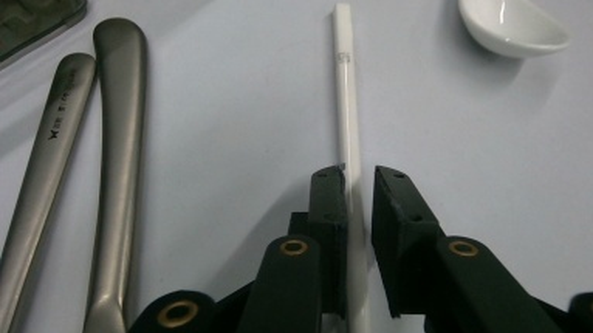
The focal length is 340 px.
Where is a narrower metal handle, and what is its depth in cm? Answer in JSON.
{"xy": [76, 68], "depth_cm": 12.1}
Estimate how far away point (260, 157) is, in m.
0.119
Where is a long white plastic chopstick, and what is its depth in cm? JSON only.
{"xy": [349, 144], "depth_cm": 12.3}
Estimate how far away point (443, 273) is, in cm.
6.5
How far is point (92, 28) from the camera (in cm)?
13.4
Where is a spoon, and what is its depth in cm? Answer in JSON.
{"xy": [511, 27], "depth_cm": 16.1}
